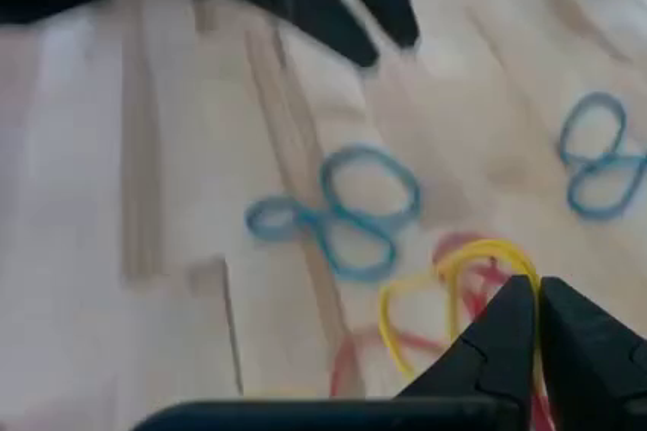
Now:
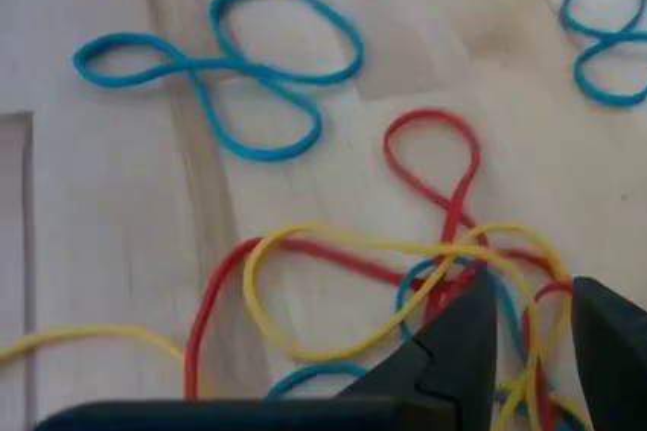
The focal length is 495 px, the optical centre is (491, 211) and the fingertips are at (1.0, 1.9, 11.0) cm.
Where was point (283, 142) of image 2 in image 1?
[371, 264]
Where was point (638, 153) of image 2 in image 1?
[613, 253]
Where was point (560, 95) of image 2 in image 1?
[556, 213]
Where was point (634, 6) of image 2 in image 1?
[614, 134]
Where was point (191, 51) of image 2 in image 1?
[310, 205]
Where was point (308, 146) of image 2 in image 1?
[386, 266]
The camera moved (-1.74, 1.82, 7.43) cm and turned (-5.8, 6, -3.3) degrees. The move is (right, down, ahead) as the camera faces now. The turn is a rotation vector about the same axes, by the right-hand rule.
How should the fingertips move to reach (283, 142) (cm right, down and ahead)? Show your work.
In image 1: (371, 264)
Lens distortion: small
Corrected for the turn = (371, 264) rotated by (5.8, -6, 3.3) degrees = (314, 206)
Shift in y = 206 - 142 = 64 px
Pixels from centre = 206 - 211 = -5 px
Depth = (focal length × move down - pixels from centre × move ahead) / shift = (495 × 1.82 - (-5) × 7.43) / 64 = (900.9 - (-37.15)) / 64 = 938.05 / 64 = 14.7 cm
Right of the camera = (x - centre x) × depth / focal length = (283 - 491) × 14.7 / 495 = -6.2 cm
Down from the camera = (y - centre y) × depth / focal length = (142 - 211) × 14.7 / 495 = -2.0 cm
From the fingertips = (right, down, depth) - fingertips = (-6.2, -2.0, 14.7) - (1.0, 1.9, 11.0) = (-7.2, -3.9, 3.7) cm
Between the fingers? no
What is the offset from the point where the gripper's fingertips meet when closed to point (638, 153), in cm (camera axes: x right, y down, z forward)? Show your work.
In image 1: (613, 253)
Lens distortion: small
Corrected for the turn = (613, 253) rotated by (5.8, -6, 3.3) degrees = (558, 208)
Shift in x = 558 - 638 = -80 px
Pixels from centre = 558 - 491 = 67 px
Depth = (focal length × move right - pixels from centre × move ahead) / shift = (495 × (-1.74) - 67 × 7.43) / (-80) = (-861.3 - 497.81) / (-80) = -1359.11 / (-80) = 17.0 cm
Right of the camera = (x - centre x) × depth / focal length = (638 - 491) × 17.0 / 495 = 5.0 cm
Down from the camera = (y - centre y) × depth / focal length = (153 - 211) × 17.0 / 495 = -2.0 cm
From the fingertips = (right, down, depth) - fingertips = (5.0, -2.0, 17.0) - (1.0, 1.9, 11.0) = (4.0, -3.9, 6.0) cm
Between the fingers? no
